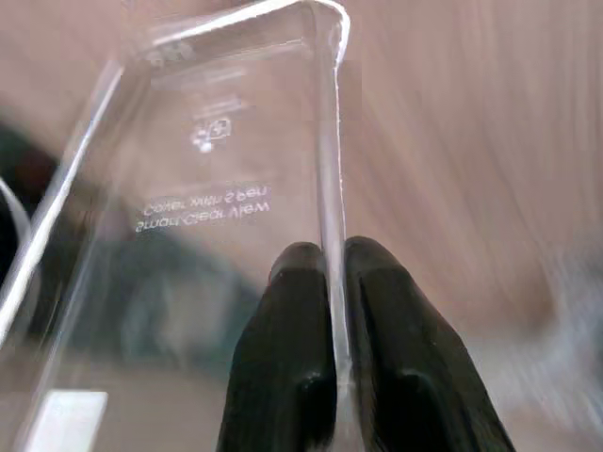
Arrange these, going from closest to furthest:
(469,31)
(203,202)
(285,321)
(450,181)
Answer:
(285,321), (203,202), (469,31), (450,181)

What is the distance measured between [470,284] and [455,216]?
0.171 meters

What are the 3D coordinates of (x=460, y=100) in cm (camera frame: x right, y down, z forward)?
(12.3, -9.7, 30.1)

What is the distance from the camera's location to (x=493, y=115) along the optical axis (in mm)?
314

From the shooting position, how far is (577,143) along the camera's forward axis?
13.35 inches

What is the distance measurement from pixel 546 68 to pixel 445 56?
0.256 ft

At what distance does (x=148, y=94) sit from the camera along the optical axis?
0.155m

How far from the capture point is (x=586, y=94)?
0.299 meters

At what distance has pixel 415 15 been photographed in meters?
0.248

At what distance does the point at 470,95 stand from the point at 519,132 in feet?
0.216

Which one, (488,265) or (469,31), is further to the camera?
(488,265)

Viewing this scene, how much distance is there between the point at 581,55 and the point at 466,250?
252mm

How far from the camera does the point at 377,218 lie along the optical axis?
1.389 feet

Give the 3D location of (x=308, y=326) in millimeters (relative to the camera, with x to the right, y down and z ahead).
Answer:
(1, 17, 63)

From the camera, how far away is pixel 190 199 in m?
0.131

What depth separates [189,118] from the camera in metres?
0.143
